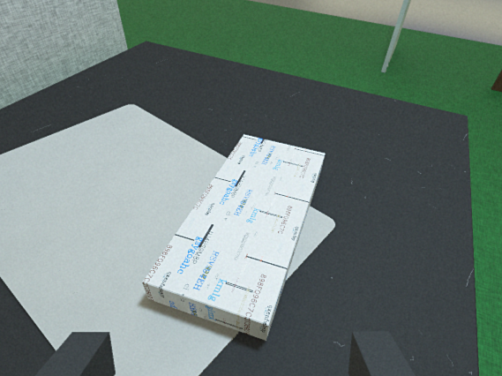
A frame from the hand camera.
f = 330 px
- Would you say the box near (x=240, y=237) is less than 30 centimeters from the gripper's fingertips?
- Yep
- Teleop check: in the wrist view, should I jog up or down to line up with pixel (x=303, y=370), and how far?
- 10.5 centimeters down
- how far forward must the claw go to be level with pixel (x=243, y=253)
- ~16.4 centimeters
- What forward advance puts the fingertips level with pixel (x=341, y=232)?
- ~23.0 centimeters
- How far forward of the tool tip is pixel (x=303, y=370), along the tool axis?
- ~10.4 centimeters
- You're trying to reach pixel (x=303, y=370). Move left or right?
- Right
